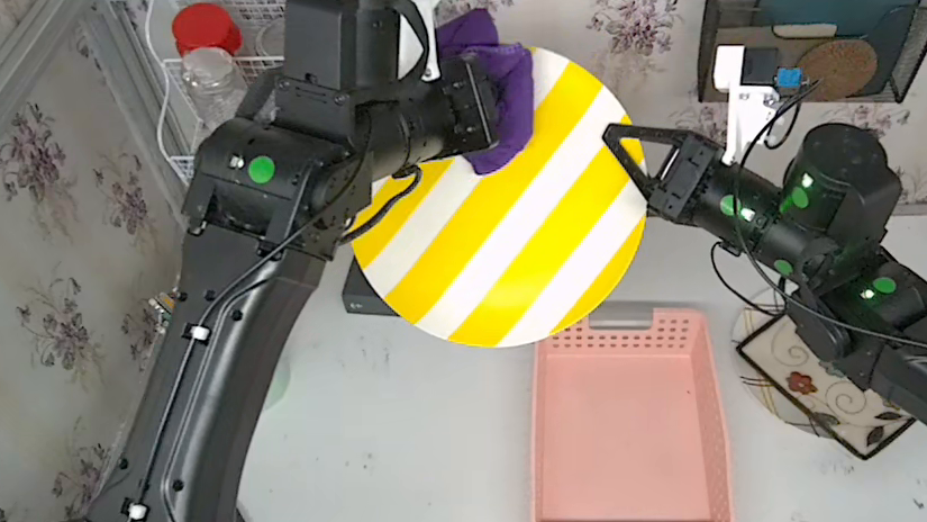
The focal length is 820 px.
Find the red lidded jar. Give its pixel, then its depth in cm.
(193, 26), 92.8 cm
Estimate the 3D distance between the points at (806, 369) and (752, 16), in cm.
43.5
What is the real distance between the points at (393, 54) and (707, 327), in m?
0.60
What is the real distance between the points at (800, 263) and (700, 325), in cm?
40.5
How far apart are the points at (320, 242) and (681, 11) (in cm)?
72.5
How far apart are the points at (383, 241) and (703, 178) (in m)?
0.27
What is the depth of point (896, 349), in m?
0.53
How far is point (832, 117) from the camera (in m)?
1.17
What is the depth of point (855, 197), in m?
0.52
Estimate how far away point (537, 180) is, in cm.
67.9
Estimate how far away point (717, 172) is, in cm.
61.9
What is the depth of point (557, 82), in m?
0.68
